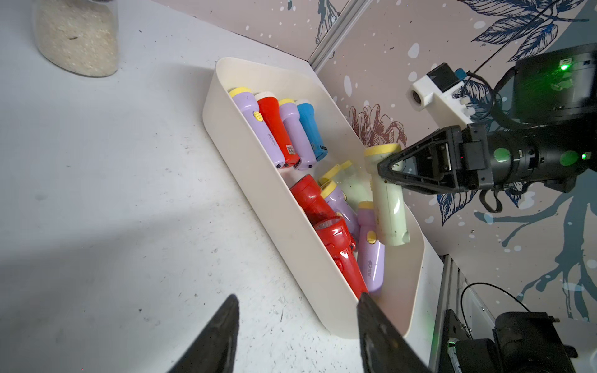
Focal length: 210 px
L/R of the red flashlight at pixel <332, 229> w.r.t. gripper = Right
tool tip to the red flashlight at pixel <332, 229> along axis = 5.3 in
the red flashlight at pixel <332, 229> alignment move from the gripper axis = Right by 1.7 in, then down by 2.8 in
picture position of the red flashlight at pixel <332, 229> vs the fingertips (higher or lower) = Higher
